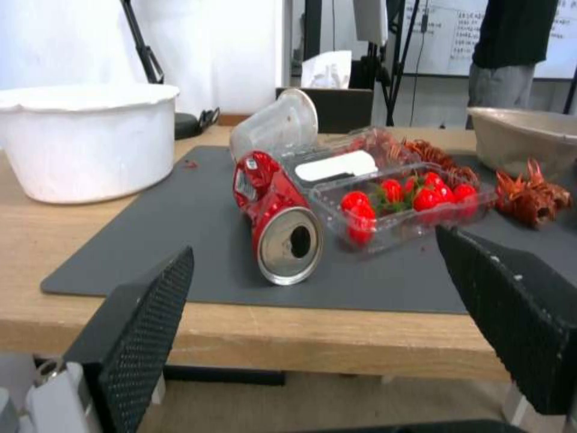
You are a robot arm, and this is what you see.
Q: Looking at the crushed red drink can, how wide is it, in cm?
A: 4.5 cm.
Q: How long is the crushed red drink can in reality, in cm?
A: 13.3 cm.
